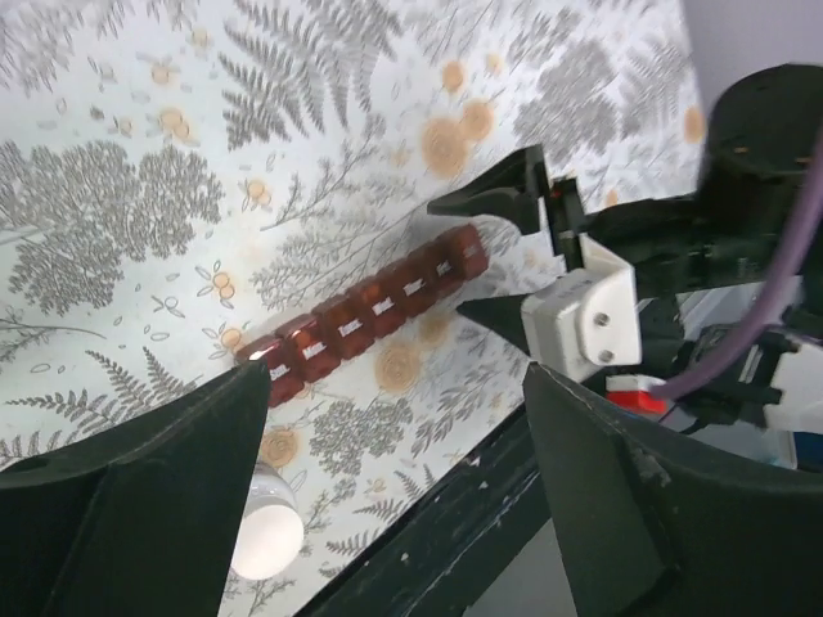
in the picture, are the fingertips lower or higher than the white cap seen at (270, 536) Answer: higher
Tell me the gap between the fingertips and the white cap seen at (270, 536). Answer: ~0.149m
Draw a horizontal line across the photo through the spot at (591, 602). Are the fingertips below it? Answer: no
